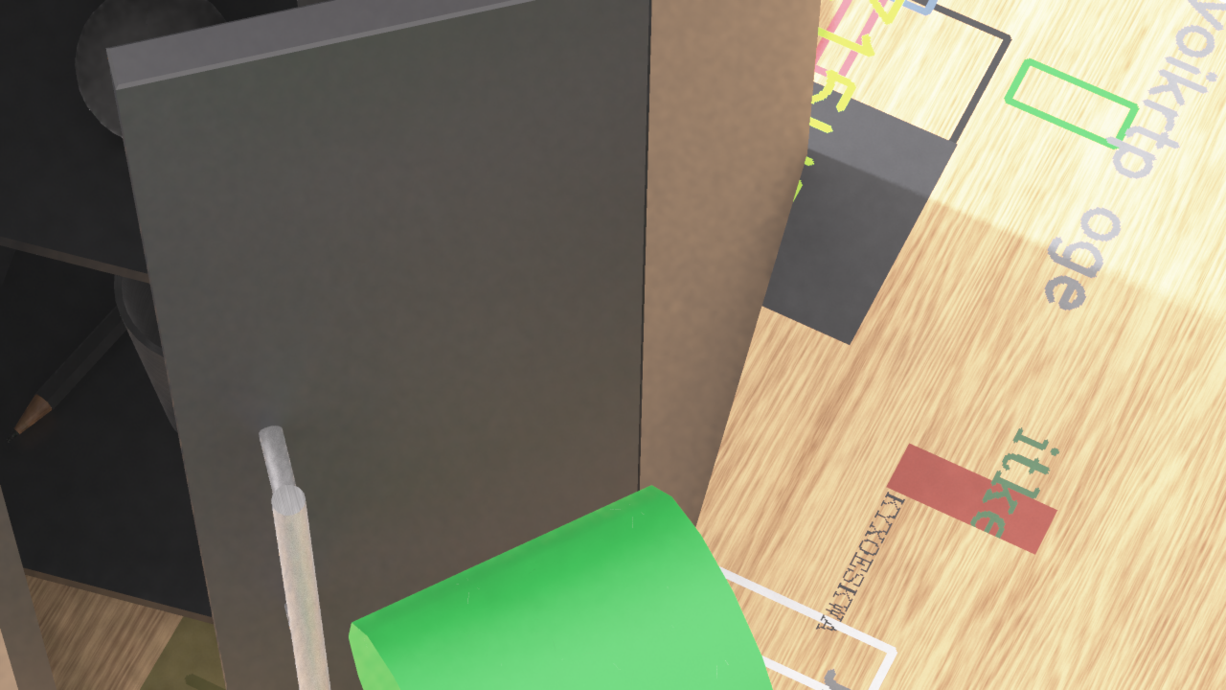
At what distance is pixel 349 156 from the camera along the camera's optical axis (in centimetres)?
132.0

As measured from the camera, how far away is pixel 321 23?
126.3cm

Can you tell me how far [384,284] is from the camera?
1.396m

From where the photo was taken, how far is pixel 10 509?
1.858 m

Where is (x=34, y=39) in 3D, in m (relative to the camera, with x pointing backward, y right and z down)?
(-1.609, -0.206, -0.109)

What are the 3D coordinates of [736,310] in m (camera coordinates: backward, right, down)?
(-1.801, 0.049, -0.014)

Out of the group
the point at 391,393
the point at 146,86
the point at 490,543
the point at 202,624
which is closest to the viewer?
the point at 146,86

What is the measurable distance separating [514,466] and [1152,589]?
0.410 meters

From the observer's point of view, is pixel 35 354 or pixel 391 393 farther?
pixel 35 354

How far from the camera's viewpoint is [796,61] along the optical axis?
1791 mm

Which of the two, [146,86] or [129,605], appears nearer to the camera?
[146,86]

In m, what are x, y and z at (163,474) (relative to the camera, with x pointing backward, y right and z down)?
(-1.866, -0.186, 0.054)

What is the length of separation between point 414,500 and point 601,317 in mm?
125

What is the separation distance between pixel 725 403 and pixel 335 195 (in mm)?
539

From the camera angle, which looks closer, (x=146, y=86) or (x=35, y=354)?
(x=146, y=86)

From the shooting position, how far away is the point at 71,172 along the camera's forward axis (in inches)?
62.41

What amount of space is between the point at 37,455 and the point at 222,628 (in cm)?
29.7

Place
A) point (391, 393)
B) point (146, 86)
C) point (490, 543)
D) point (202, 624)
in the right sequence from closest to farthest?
1. point (146, 86)
2. point (391, 393)
3. point (490, 543)
4. point (202, 624)

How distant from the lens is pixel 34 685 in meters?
1.652

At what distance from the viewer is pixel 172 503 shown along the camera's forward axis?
1.860m

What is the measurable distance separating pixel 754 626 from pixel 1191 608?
0.589ft

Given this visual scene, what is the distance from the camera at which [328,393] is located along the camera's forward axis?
1452mm

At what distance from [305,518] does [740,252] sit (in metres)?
0.355
